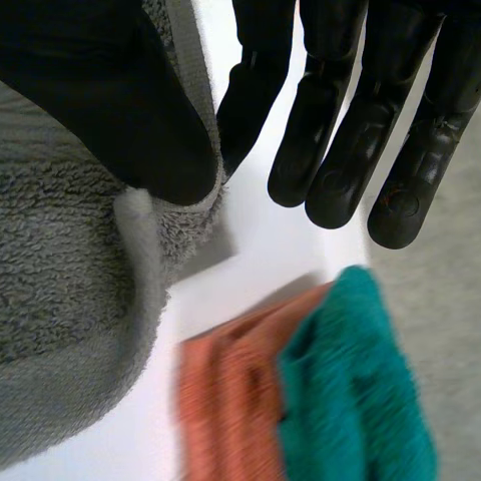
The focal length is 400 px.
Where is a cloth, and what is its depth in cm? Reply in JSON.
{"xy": [353, 425], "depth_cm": 15.4}
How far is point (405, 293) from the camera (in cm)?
57.0
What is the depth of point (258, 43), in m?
0.126
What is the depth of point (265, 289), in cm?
30.9
